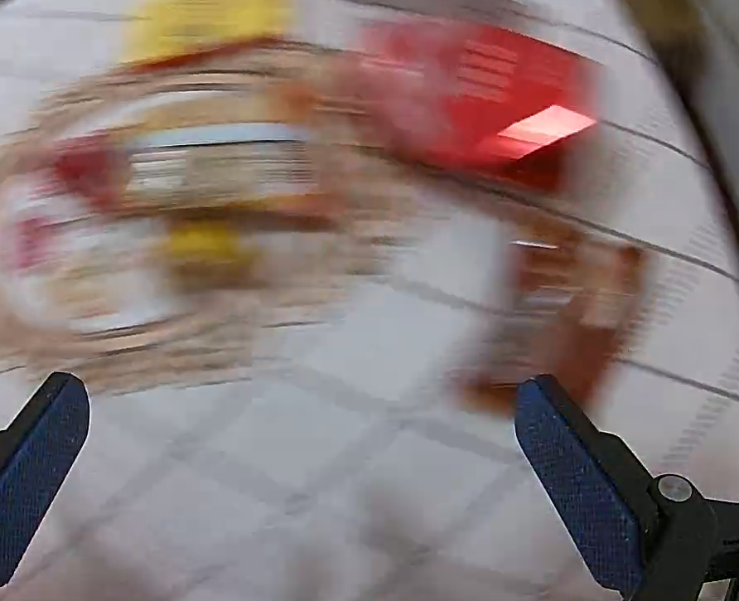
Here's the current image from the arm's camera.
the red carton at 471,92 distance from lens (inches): 7.6
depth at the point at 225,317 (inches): 9.2
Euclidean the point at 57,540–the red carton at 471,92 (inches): 11.9
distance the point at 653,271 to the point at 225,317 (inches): 7.9
